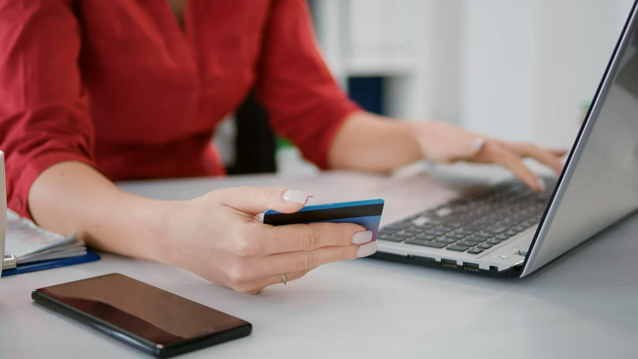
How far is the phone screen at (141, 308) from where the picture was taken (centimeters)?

56.6 cm.

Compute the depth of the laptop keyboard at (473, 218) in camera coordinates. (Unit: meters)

0.768 m.

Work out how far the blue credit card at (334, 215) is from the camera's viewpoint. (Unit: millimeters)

595 mm.

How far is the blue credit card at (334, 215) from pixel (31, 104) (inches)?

13.5 in.

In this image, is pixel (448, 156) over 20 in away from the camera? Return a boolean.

True

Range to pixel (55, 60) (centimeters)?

81.2 cm.

